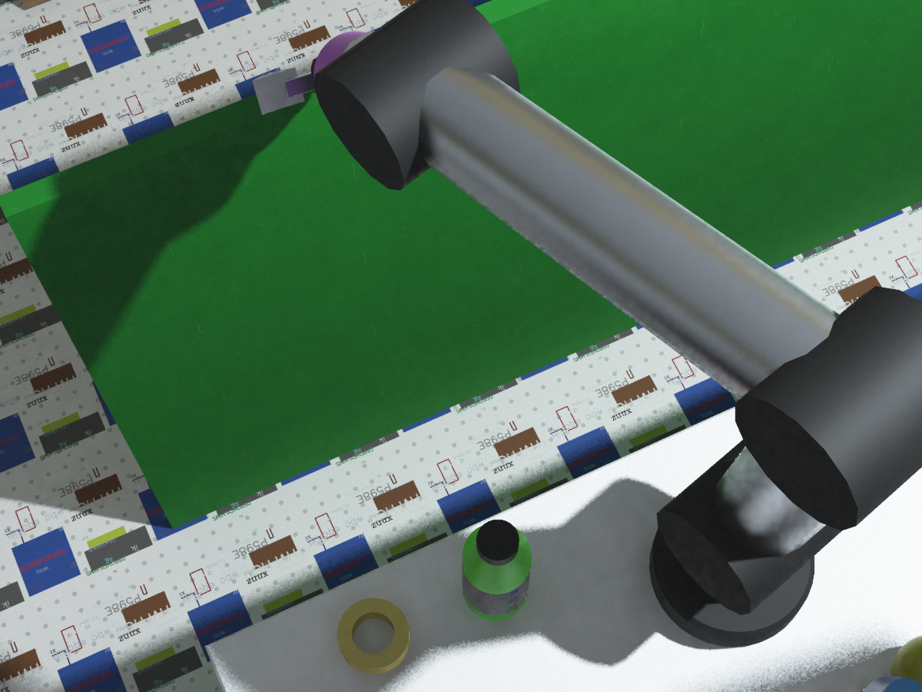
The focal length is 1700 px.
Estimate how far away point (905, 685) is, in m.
1.16
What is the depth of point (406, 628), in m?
1.27
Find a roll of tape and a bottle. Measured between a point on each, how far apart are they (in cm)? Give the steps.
Roll of tape: pixel (363, 614), depth ≈ 128.0 cm
Bottle: pixel (495, 570), depth ≈ 120.0 cm
Offset in the image plane ≈ 10.7 cm
Depth offset = 128.0 - 120.0 = 8.0 cm
Total distance = √(offset in the image plane² + depth offset²) = √(10.7² + 8.0²) = 13.4 cm
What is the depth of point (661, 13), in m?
1.48
